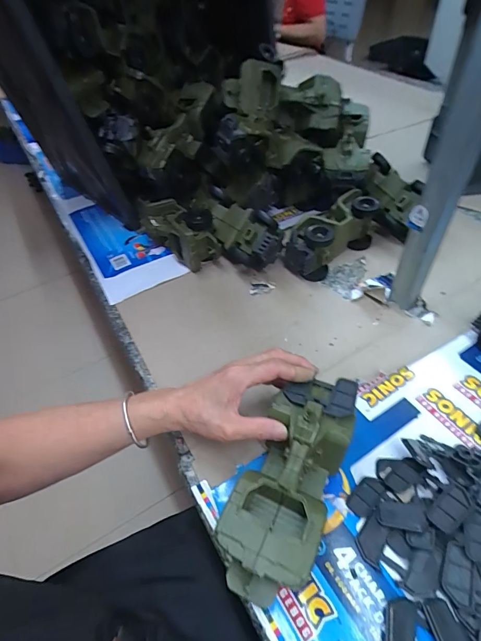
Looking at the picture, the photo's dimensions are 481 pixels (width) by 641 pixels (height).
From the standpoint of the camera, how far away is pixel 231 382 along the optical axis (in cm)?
35.5

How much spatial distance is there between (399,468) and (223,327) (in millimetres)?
300

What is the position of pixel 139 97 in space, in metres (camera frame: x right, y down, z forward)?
(-0.165, -0.363, 0.597)

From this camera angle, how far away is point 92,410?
1.199ft

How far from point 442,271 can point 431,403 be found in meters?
0.25

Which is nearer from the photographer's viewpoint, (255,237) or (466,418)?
(466,418)

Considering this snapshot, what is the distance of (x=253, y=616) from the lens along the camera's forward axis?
306mm

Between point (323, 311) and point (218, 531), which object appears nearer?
point (218, 531)

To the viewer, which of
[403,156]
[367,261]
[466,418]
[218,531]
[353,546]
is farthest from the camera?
[403,156]

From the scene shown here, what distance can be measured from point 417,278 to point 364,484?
0.27 metres

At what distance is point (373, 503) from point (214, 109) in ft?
2.02

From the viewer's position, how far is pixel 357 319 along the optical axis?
0.52 meters

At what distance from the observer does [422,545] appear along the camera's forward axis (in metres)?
0.32

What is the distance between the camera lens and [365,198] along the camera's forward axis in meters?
0.59

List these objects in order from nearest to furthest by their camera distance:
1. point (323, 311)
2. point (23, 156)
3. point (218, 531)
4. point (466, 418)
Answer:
point (218, 531) < point (466, 418) < point (323, 311) < point (23, 156)

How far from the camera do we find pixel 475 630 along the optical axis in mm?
284

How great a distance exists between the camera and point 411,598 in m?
0.30

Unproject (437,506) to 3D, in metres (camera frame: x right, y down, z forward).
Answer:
(0.178, 0.167, 0.329)

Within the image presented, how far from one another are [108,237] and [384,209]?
1.607 ft

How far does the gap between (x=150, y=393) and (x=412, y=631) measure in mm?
301

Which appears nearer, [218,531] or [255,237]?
[218,531]

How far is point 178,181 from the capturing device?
0.61 metres

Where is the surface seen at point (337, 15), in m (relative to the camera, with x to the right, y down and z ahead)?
(0.520, -1.642, 1.969)
